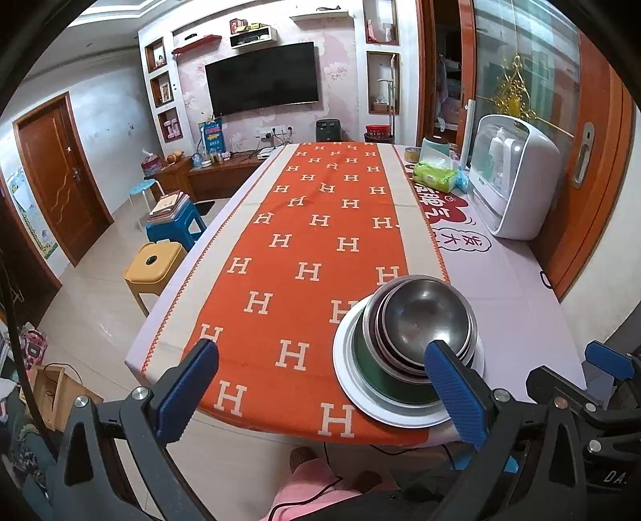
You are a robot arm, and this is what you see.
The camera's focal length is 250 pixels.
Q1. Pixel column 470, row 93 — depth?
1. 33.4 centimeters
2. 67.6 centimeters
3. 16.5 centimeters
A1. 2

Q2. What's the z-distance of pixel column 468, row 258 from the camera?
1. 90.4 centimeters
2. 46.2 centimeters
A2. 2

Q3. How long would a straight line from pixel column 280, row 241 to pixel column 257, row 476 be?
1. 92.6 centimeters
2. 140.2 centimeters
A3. 1

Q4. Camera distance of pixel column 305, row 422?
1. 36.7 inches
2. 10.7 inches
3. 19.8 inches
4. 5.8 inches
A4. 2

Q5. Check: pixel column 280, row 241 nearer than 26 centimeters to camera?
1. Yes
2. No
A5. 2

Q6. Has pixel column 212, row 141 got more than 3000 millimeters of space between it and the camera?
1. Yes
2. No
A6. 2

